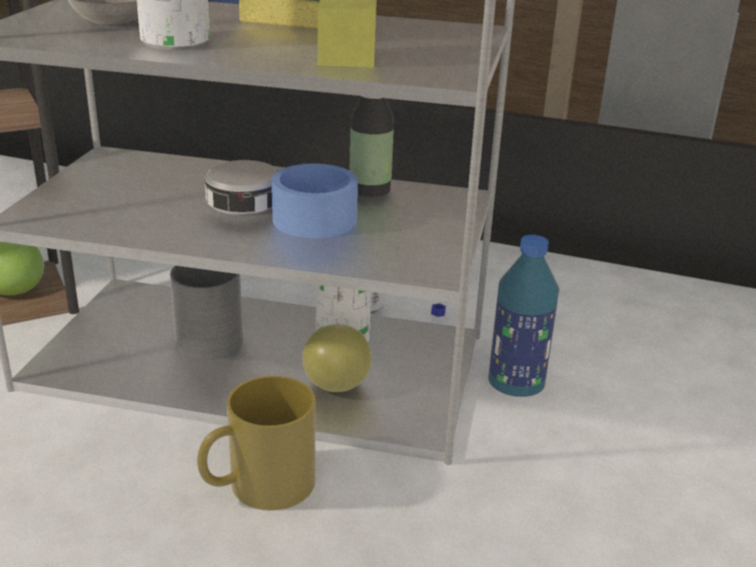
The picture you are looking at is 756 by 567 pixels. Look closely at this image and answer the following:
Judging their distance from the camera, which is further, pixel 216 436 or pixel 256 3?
pixel 256 3

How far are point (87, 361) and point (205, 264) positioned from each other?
27.0 cm

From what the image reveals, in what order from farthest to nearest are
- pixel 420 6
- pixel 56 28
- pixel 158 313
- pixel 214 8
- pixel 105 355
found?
pixel 420 6
pixel 158 313
pixel 105 355
pixel 214 8
pixel 56 28

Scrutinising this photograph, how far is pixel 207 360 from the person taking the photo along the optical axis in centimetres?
109.6

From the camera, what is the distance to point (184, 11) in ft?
2.762

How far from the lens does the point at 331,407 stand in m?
1.021

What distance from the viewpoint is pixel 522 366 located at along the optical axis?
105.3 cm

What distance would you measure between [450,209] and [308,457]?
13.01 inches

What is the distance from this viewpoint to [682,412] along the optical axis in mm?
1058

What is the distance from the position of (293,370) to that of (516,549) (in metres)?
0.357

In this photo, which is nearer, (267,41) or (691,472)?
(267,41)

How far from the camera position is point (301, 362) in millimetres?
1099

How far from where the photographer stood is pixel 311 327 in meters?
1.170

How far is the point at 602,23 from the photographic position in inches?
143.03

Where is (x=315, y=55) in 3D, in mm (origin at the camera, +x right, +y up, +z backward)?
(-59, 216, -859)

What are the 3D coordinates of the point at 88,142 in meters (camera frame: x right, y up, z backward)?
(-0.542, 0.265, -1.695)

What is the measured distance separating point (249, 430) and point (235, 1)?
140.72 inches

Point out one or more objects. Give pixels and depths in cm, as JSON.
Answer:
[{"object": "mug", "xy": [267, 451], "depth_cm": 85.6}]
